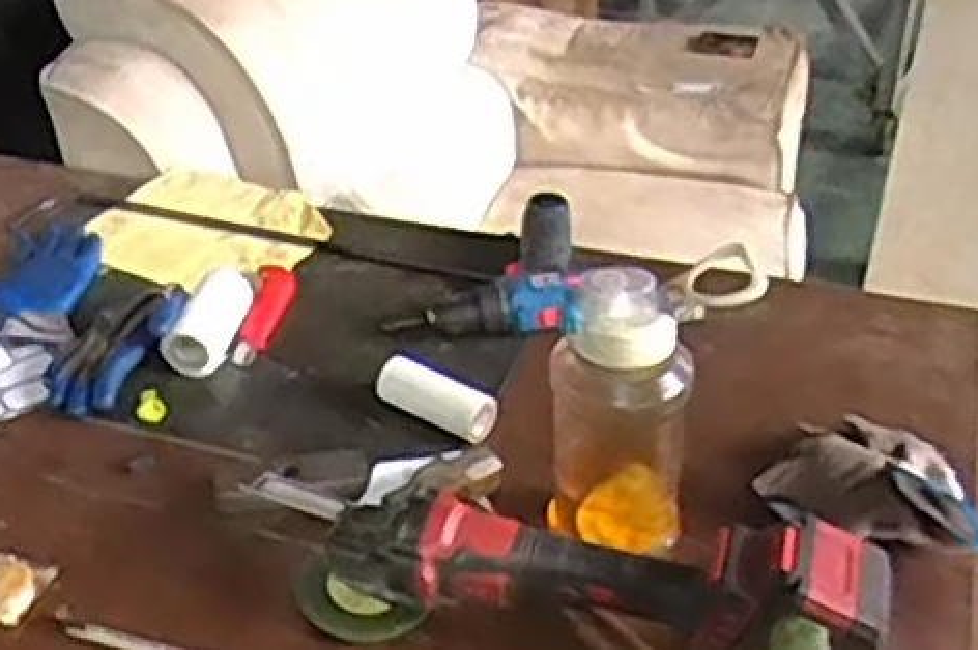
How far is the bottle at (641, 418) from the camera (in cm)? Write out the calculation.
Edges: (733, 241), (622, 550)
Real size ~ 23.5 cm
Size in pixels = sqrt((733 - 622)**2 + (550 - 241)**2) = 328 px
Focal length ~ 1290 px
Distance = focal length * real size / size in pixels = 1290 * 23.5 / 328 = 92.4 cm
